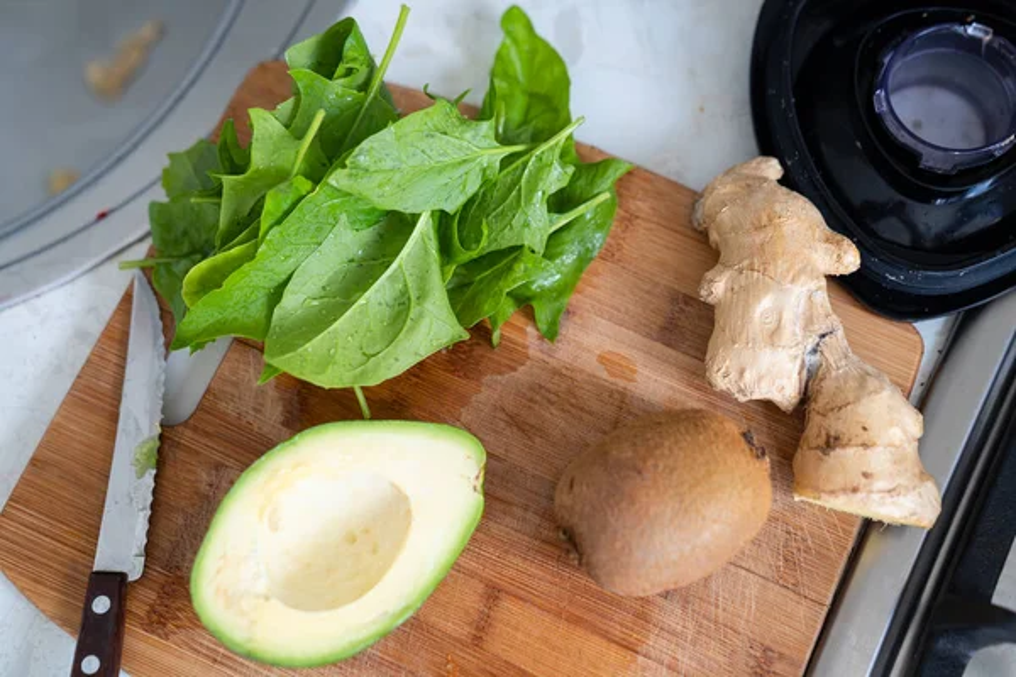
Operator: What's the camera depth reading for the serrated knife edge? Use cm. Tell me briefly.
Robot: It's roughly 46.2 centimetres from the lens.
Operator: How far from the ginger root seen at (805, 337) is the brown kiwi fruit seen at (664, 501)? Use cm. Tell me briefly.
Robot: 8.0 centimetres
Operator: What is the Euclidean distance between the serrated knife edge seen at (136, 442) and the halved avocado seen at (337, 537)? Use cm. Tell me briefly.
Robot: I'd say 7.6 centimetres.
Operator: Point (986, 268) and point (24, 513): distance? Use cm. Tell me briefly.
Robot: Close to 33.3 centimetres.
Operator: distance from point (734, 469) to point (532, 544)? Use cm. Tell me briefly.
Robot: About 7.9 centimetres.
